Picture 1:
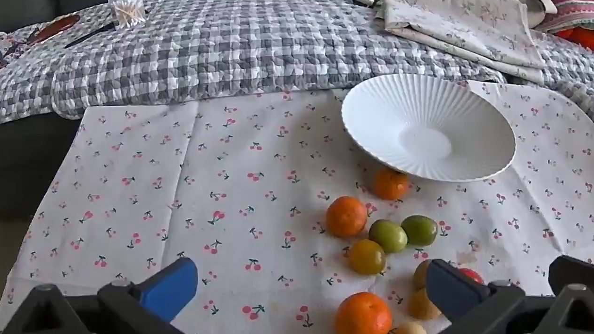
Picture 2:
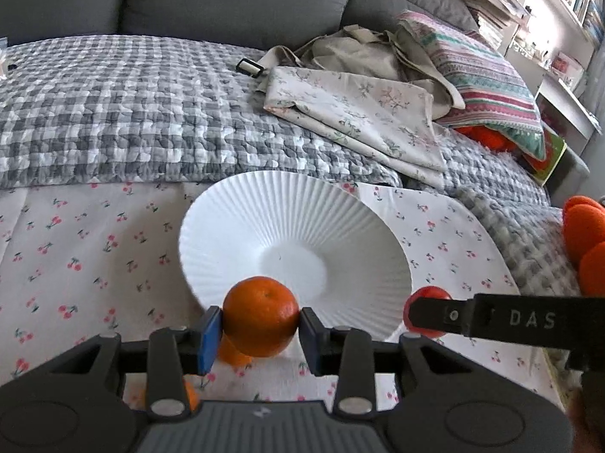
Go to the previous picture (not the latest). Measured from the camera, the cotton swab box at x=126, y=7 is 55.1cm away.
